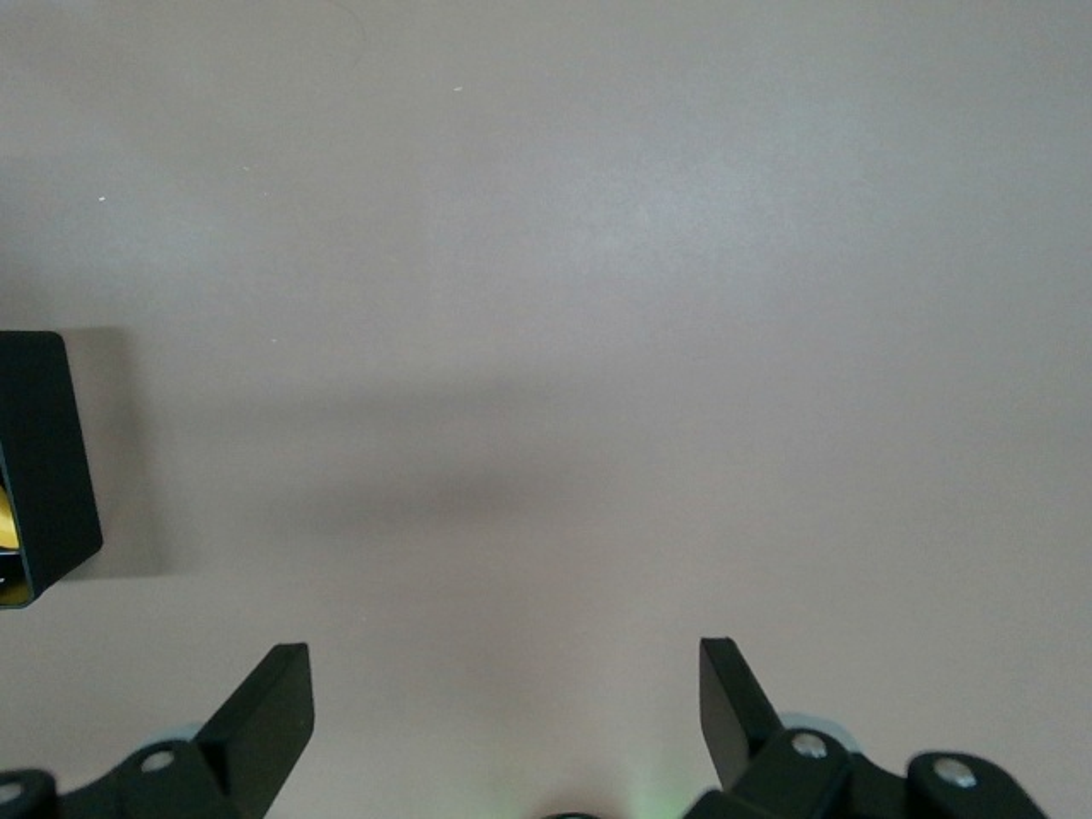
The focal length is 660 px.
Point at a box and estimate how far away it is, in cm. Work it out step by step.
Pixel: (43, 461)
Edges: (52, 331), (52, 584)
Size in the image = 584 - 331 = 253 px
Real size: about 22.8 cm
Distance from the camera = focal length * real size / size in the image = 660 * 22.8 / 253 = 59.5 cm
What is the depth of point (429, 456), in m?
0.639
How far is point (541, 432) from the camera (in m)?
0.630
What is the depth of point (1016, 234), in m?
0.577
